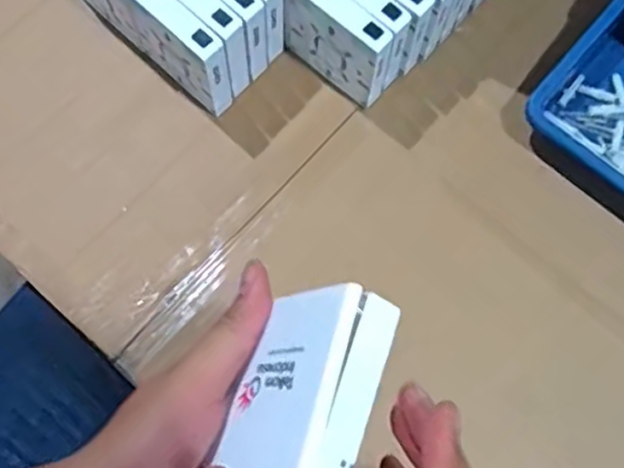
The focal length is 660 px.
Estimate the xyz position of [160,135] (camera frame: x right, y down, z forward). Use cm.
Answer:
(-12.3, -8.1, 53.8)

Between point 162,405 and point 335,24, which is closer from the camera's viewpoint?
point 162,405

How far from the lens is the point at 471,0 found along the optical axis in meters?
0.542

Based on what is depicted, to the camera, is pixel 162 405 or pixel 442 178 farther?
pixel 442 178

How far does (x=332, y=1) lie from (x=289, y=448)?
0.343m

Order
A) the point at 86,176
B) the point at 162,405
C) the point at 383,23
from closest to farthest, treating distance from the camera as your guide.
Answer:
the point at 162,405, the point at 383,23, the point at 86,176

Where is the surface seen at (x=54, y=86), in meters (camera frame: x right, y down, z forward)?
(-0.217, -0.124, 0.556)

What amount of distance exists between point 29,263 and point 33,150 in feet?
0.327

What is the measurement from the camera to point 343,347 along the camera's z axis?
25.0 cm

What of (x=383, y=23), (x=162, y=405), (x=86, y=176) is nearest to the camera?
(x=162, y=405)

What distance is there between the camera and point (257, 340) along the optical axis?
0.971ft

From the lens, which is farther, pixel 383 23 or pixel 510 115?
pixel 510 115

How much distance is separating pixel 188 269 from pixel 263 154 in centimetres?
10.9

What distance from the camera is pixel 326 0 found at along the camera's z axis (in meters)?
0.479

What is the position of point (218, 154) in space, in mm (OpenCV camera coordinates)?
(-75, -63, 528)

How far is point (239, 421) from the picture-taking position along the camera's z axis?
278 millimetres

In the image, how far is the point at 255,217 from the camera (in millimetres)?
517

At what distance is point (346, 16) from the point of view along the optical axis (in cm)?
47.4

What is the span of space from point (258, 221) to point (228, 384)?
0.239 meters

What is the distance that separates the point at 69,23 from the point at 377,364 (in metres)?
0.459

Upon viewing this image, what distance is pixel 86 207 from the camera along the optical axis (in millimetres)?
519

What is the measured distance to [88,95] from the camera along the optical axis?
0.556 meters

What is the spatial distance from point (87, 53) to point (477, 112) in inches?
13.18
